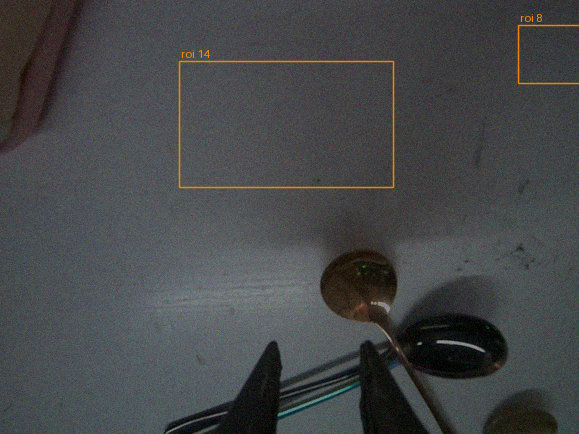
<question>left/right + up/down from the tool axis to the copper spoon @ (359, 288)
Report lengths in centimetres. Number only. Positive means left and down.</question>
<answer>-2.2, -0.1</answer>
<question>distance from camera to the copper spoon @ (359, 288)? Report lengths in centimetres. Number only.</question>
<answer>12.4</answer>
